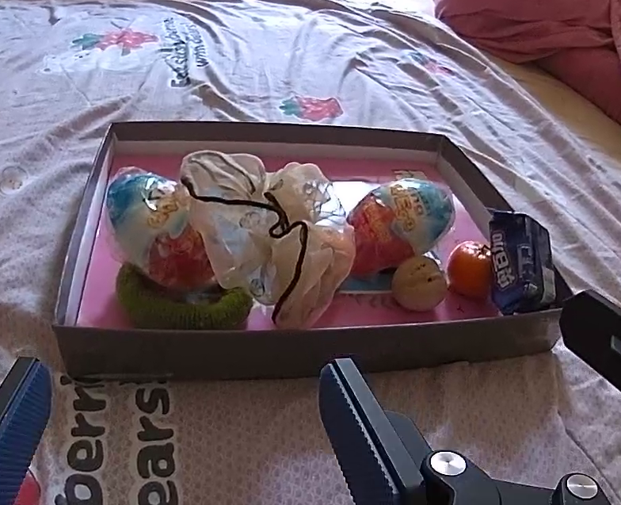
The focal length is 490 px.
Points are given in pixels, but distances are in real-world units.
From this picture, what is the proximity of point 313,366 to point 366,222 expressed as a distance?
0.314ft

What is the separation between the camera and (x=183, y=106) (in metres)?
0.459

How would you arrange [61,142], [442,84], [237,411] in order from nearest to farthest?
[237,411] → [61,142] → [442,84]

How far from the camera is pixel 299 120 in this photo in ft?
1.579

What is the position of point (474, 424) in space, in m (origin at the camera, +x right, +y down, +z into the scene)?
(0.089, 0.087, 0.234)

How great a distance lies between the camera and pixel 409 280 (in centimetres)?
27.6

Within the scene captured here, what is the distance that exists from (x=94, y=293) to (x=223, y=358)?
0.289ft

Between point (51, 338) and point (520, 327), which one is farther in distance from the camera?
point (520, 327)

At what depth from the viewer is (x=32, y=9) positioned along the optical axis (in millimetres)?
652

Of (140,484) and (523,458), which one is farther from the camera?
(523,458)

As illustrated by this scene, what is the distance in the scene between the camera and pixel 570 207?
44.2 cm

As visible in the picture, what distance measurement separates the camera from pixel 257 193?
9.01 inches

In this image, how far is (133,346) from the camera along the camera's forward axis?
0.687ft

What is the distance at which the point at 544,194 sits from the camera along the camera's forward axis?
1.390 ft

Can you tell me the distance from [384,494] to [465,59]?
74.7cm

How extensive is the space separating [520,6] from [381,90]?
0.474m

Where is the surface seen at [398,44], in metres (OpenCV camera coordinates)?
(0.147, -0.309, 0.694)

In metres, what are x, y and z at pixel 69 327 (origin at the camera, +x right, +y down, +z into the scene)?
(-0.106, 0.035, 0.198)

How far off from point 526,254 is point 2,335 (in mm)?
295

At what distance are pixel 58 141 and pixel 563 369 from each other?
421mm

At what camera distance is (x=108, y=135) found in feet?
1.156

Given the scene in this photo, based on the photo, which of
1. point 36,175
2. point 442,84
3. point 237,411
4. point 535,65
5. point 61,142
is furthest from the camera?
point 535,65

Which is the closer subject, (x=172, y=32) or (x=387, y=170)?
(x=387, y=170)
